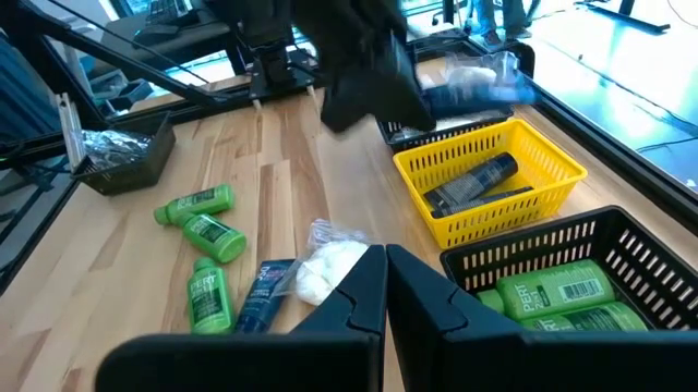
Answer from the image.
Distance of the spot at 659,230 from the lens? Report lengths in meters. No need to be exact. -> 0.32m.
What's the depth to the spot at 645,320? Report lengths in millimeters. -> 262mm.
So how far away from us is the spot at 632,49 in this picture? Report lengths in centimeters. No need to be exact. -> 228cm.
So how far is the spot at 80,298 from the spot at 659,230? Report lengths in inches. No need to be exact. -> 23in.
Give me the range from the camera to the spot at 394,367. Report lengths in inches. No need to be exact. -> 11in.
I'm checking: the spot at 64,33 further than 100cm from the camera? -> No.
